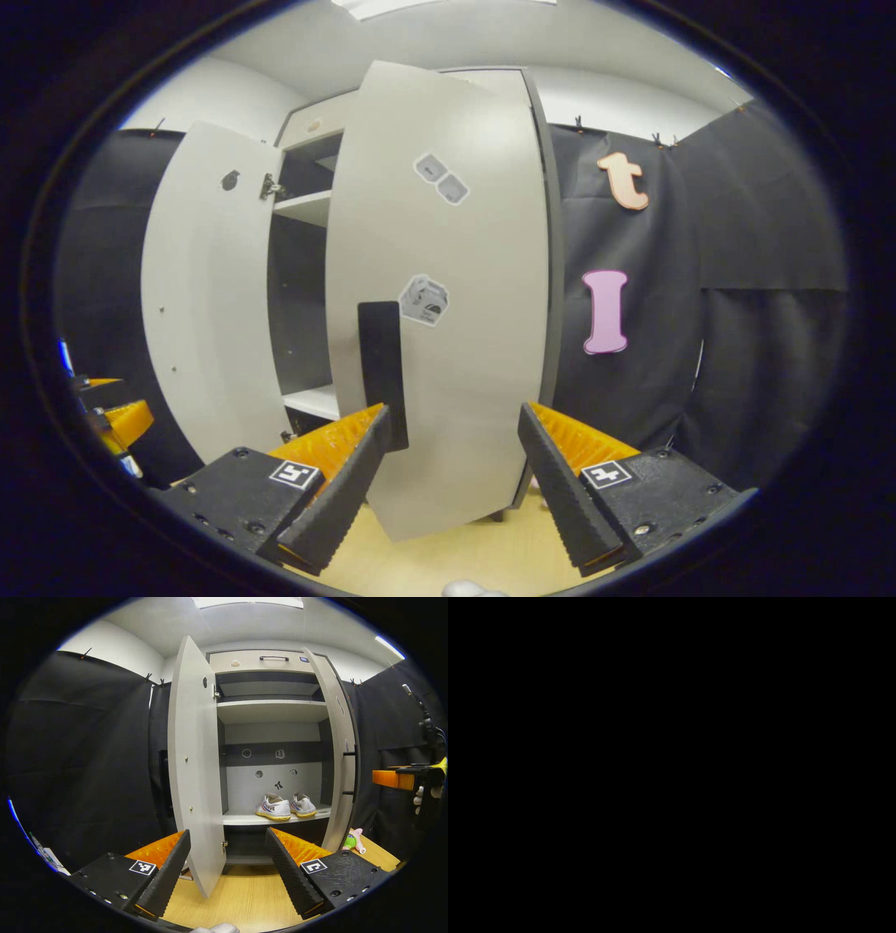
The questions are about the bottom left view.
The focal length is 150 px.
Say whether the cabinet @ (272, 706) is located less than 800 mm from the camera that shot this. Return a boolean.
true

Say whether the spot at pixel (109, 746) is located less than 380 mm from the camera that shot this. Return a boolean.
false

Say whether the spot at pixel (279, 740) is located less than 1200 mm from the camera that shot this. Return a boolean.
true

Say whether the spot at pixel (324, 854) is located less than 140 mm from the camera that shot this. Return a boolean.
true

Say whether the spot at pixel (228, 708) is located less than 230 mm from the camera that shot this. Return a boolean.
false

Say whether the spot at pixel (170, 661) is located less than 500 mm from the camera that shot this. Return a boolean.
false

